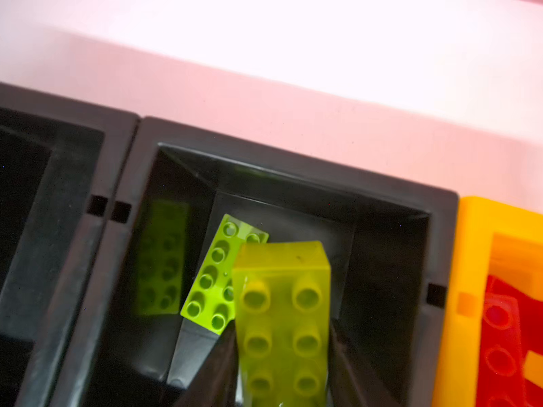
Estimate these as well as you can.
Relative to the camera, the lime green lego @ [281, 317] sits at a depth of 77 mm.
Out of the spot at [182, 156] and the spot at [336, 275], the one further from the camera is the spot at [336, 275].
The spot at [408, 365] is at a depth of 74 mm.
